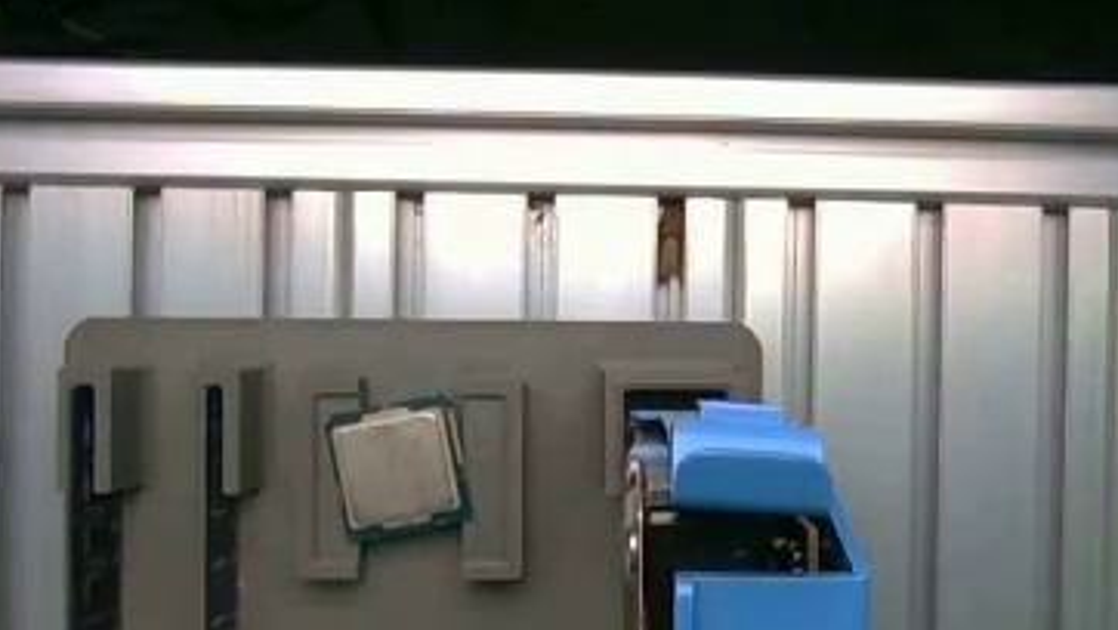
Grasp planning: width of the processor chip? A rough figure will do. Reply in plain English.

The estimated width of the processor chip is 35 millimeters.

Tell me the distance from the camera to the processor chip. A rough figure will do. Reply in plain English.

The camera's distance to the processor chip comes out to 352 millimeters.

